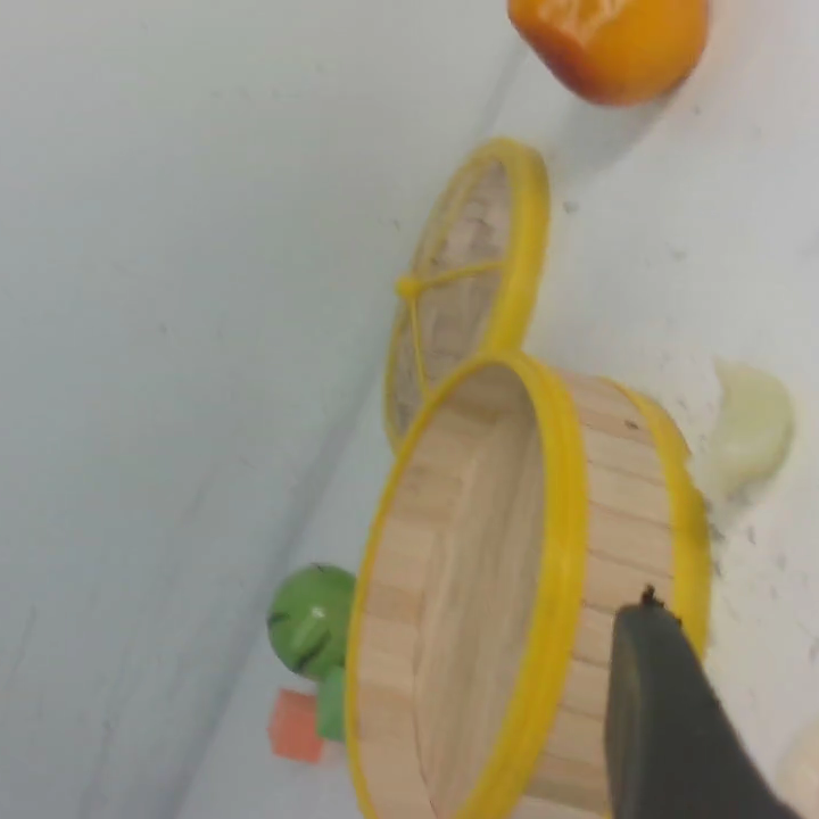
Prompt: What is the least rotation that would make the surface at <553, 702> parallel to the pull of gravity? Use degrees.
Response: 4 deg.

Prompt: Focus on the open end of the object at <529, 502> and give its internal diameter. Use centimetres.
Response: 21.9 cm.

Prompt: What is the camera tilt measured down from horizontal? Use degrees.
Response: 18 deg.

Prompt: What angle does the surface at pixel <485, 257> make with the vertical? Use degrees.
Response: 76 deg.

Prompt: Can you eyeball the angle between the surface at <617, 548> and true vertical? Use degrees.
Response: 1 deg.

